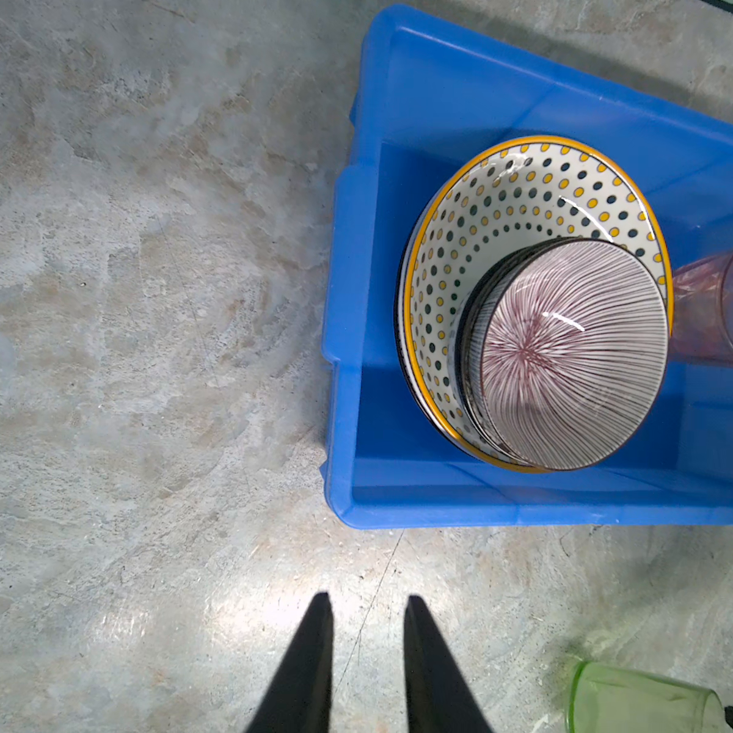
If the end effector travels 20 inches straight along where it's pointed, does it stop short of the dotted plate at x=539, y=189?
no

What forward advance puts the fingertips level with the blue plastic bin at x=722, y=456?
8.6 inches ahead.

Before approaching the dotted plate, how far must I move horizontally and vertically to be lined up?
About 4.9 inches right and 2.7 inches up.

What lateral offset separates the blue plastic bin from the gripper's fingertips?
12.0 inches right or so.

